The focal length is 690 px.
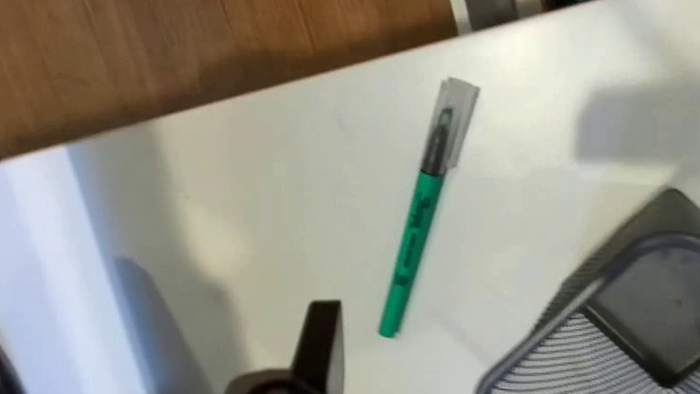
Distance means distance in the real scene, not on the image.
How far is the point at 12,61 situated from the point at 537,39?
134.6 cm

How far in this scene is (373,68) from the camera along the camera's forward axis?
0.32 meters

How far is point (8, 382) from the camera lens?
0.49m

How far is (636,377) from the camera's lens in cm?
30.8

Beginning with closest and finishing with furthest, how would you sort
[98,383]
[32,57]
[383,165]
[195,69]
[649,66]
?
[649,66] < [383,165] < [98,383] < [195,69] < [32,57]

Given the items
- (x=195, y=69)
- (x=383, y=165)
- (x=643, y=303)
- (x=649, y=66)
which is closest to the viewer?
(x=649, y=66)

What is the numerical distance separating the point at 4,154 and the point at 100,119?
28.4 centimetres

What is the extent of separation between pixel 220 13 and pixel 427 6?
1.171ft

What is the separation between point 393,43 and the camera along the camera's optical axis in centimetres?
108.3

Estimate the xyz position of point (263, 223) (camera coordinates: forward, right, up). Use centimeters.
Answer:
(37.3, -4.6, -1.4)

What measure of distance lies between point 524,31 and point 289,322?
19.9 centimetres

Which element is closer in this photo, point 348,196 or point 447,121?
point 447,121

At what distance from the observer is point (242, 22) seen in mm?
1180

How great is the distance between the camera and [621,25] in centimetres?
27.5

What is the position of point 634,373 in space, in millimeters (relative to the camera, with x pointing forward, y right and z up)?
(308, 132, -82)

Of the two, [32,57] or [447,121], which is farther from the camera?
[32,57]

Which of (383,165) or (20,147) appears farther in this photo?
(20,147)

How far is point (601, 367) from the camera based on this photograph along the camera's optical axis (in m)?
0.31

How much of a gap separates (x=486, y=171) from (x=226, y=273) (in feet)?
0.53

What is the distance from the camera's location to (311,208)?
35.8 cm

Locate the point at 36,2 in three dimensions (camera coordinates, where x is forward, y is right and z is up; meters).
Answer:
(1.342, -0.568, 0.352)

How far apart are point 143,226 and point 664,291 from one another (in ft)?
0.92

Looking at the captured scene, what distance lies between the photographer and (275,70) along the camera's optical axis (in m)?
1.18
